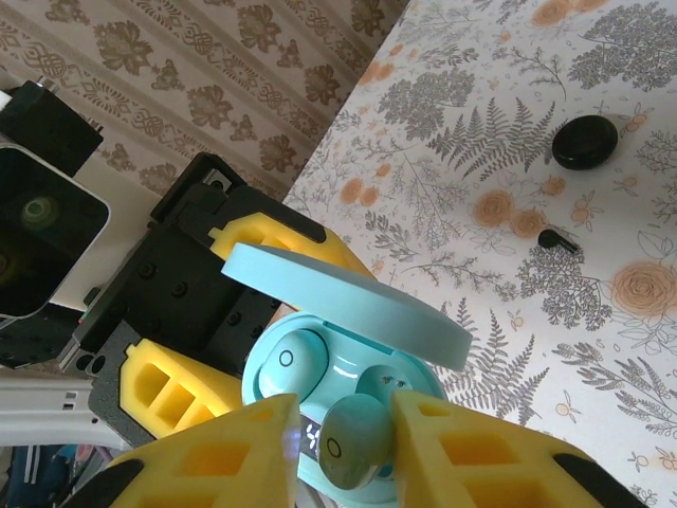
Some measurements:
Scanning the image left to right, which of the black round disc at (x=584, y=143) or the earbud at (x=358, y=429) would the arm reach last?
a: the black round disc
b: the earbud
a
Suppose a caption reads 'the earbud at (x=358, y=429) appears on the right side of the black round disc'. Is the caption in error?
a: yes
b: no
a
